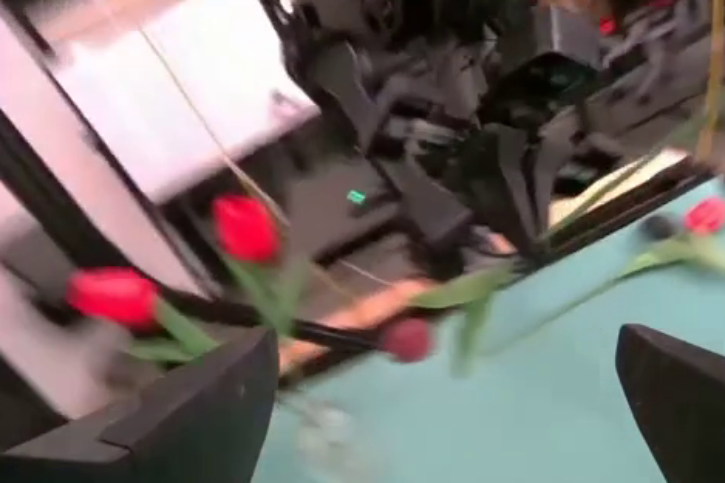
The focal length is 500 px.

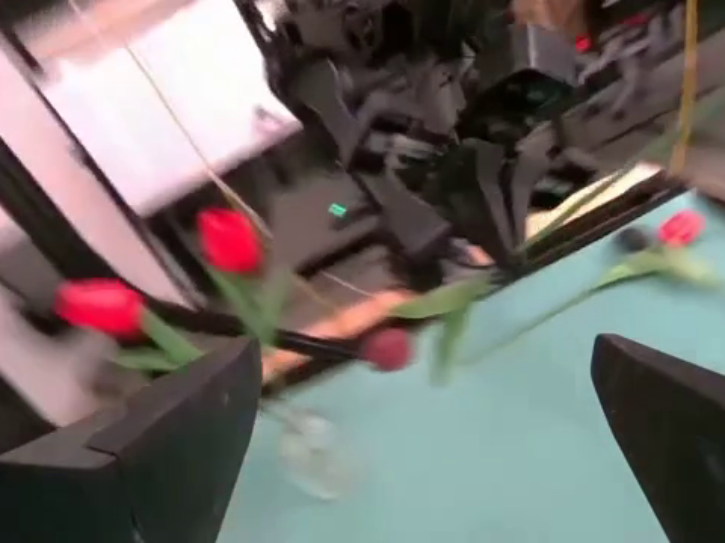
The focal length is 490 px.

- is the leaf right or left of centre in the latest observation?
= left
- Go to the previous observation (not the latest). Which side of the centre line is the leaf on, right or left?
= left
